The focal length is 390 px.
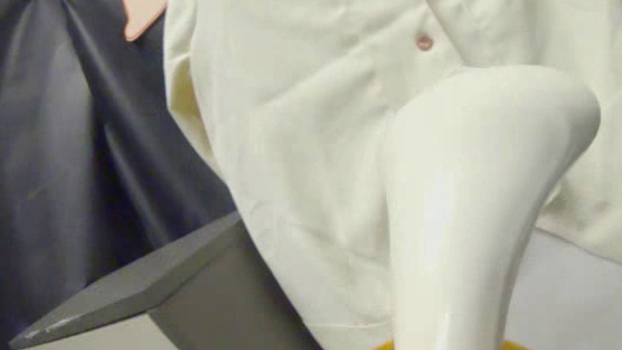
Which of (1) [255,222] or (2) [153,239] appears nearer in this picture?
(1) [255,222]

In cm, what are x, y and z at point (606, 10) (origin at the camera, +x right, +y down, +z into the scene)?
(22.4, -16.5, 22.0)

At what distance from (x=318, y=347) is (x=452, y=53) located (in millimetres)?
341

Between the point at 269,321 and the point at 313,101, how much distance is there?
22.4cm

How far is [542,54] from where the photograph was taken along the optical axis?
0.842ft

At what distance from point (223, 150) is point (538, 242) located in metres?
0.29

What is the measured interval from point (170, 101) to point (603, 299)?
454 mm

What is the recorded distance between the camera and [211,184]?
0.79 metres

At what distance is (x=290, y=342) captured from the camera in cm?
34.0

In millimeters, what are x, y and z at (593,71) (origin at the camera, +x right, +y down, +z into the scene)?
(215, -101, 236)

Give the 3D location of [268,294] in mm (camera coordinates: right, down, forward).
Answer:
(-47, 126, 353)

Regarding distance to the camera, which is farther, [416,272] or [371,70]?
[371,70]

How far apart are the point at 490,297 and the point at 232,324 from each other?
0.25 m

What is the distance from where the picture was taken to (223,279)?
1.029 feet

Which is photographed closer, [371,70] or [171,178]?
[371,70]

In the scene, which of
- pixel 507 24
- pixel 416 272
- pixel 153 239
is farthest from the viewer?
pixel 153 239

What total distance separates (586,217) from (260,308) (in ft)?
0.98

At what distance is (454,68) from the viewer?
274mm

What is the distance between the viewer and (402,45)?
0.29 metres

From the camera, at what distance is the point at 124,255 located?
2.447 feet

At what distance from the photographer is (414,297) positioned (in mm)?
111

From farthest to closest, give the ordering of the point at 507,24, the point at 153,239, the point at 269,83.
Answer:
the point at 153,239
the point at 269,83
the point at 507,24

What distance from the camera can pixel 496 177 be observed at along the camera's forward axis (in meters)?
0.11
